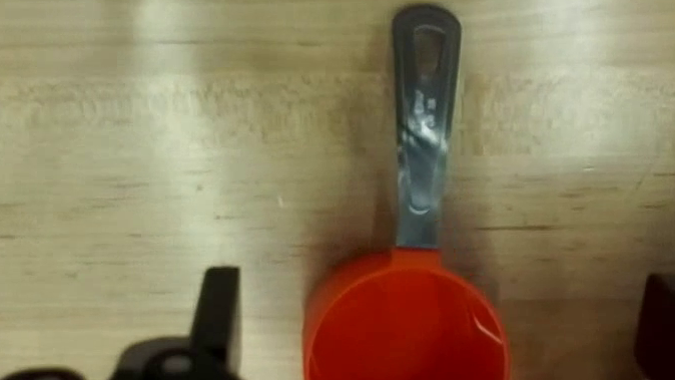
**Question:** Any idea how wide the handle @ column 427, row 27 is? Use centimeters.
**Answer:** 1.6 centimeters.

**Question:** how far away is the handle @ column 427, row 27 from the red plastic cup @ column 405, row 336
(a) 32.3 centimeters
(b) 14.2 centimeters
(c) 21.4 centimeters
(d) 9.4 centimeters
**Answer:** d

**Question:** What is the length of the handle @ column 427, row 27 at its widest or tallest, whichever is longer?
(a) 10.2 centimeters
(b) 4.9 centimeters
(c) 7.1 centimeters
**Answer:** c

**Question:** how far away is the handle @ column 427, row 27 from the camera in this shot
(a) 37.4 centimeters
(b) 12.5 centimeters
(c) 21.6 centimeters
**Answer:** c

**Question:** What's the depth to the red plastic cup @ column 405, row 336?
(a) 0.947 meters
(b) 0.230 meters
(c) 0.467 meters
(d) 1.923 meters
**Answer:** b

